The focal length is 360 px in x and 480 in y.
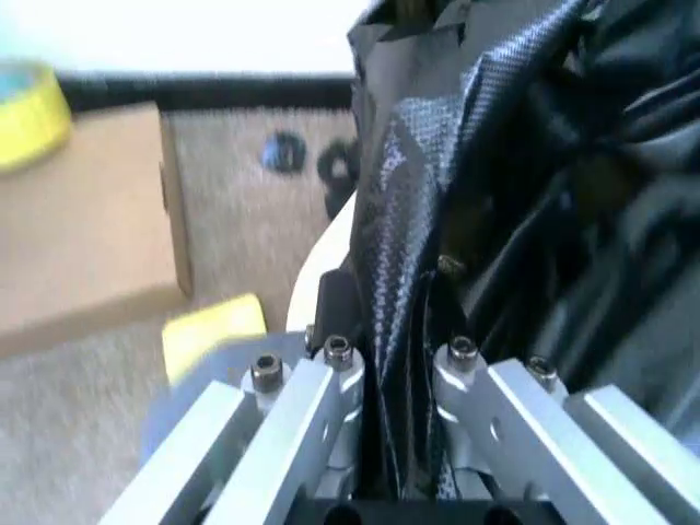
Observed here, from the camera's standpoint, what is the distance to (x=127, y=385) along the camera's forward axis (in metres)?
0.39

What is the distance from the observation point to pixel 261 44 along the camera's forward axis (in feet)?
1.46

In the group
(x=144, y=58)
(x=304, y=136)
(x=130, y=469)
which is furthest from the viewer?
(x=304, y=136)

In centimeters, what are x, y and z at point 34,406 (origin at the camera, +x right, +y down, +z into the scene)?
(-33.3, 11.1, 37.3)

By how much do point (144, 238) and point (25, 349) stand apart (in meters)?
0.15

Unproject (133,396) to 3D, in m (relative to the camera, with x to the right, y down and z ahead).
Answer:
(-0.236, 0.108, 0.388)

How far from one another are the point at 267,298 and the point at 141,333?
146 millimetres

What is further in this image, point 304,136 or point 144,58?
point 304,136

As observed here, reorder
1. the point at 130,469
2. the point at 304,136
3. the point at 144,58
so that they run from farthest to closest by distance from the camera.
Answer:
the point at 304,136
the point at 144,58
the point at 130,469

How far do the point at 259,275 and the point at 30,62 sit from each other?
0.32m

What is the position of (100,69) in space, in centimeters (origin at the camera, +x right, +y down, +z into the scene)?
(-31.2, -18.5, 44.1)

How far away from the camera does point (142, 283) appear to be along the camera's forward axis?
14.80 inches

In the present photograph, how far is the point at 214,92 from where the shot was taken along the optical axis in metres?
0.49

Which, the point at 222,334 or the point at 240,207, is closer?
the point at 222,334

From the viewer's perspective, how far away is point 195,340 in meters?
0.39

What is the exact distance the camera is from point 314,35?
0.45 meters

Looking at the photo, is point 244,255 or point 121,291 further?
point 244,255

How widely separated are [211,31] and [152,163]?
5.43 inches

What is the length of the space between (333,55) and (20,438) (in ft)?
1.58

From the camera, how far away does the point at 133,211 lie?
39.7 cm

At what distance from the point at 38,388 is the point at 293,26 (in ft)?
1.37

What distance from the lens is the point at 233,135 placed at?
509 mm

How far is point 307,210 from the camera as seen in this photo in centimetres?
49.5
